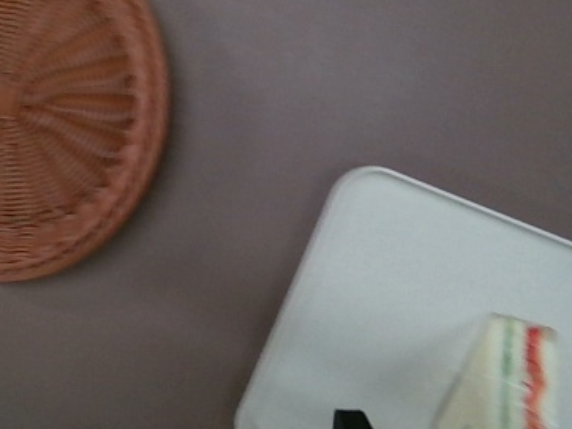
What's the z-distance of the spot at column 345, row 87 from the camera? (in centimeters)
As far as I can tell, the spot at column 345, row 87 is 49.6 cm from the camera.

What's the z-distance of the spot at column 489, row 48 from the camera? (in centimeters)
The estimated depth of the spot at column 489, row 48 from the camera is 49.0 cm.

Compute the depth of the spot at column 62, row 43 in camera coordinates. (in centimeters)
In this image, the depth of the spot at column 62, row 43 is roughly 48.7 cm.

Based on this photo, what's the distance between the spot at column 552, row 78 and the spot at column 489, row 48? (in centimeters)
The spot at column 489, row 48 lies at a distance from the spot at column 552, row 78 of about 5.2 cm.

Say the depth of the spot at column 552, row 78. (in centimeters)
The estimated depth of the spot at column 552, row 78 from the camera is 49.1 cm.

